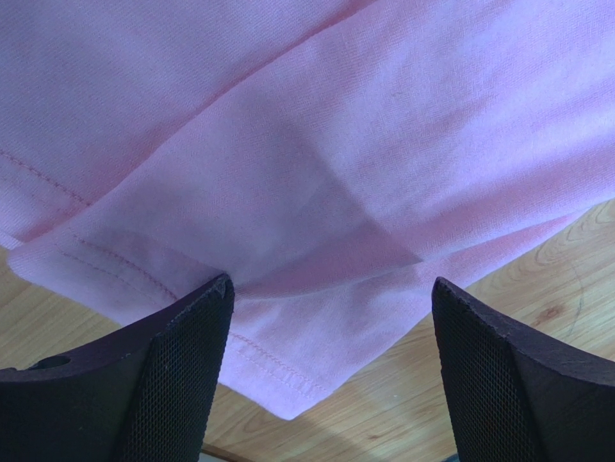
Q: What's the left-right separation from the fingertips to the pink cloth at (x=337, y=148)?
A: About 0.002 metres to the right, I think.
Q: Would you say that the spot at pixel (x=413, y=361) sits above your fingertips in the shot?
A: No.
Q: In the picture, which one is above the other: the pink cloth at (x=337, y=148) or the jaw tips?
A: The pink cloth at (x=337, y=148) appears above the jaw tips in the picture.
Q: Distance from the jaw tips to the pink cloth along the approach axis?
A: About 0.018 metres, forward only.
